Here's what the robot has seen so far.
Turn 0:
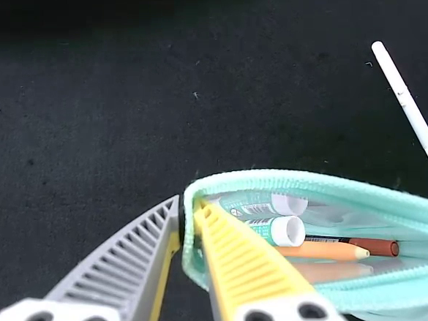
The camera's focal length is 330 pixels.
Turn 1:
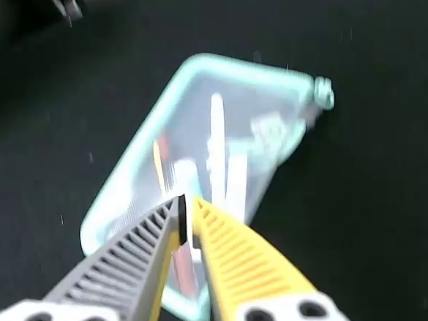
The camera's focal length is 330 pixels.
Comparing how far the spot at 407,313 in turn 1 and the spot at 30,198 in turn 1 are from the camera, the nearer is the spot at 407,313 in turn 1.
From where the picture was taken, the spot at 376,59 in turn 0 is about 31 cm away.
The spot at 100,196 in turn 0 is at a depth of 29 cm.
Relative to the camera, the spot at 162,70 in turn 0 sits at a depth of 30 cm.
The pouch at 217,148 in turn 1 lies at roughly 30 cm from the camera.
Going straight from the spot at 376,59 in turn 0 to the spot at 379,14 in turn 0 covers 5 cm.
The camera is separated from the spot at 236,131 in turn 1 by 30 cm.
